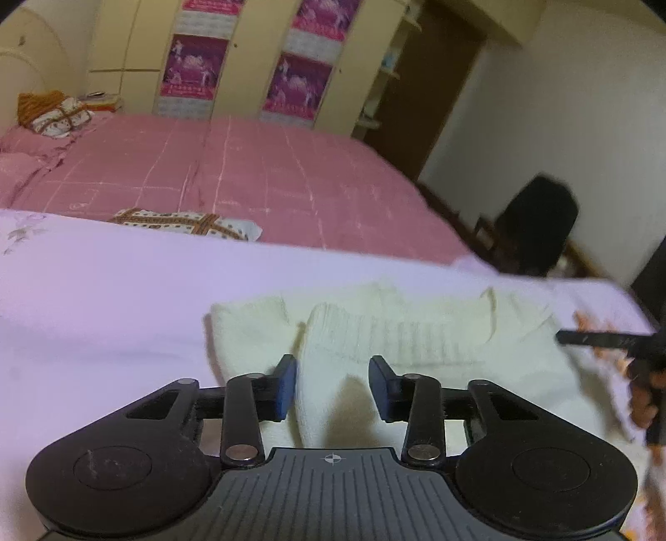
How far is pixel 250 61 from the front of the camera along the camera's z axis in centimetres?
164.0

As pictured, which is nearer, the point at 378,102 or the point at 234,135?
the point at 234,135

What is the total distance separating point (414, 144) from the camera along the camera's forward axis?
124.30 inches

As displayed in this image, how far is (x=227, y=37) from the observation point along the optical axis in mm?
1443

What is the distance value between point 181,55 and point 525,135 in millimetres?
2903

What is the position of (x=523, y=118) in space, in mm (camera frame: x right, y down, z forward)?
(1813, -1659, 2211)

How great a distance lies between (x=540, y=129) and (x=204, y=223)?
9.564 feet

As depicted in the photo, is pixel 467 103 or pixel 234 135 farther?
pixel 467 103

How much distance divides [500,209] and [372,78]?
1.687m

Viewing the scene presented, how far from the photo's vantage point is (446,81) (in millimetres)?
2626

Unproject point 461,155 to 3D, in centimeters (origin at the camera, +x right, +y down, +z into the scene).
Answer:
(141.8, -151.3, 299.0)

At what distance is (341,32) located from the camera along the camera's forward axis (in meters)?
1.644

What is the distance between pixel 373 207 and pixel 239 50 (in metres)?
1.570

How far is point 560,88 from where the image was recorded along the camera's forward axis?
175.9 cm

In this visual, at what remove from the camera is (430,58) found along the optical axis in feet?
7.799

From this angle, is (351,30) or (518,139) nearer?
(351,30)

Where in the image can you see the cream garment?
[416,333]

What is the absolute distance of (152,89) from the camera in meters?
1.510
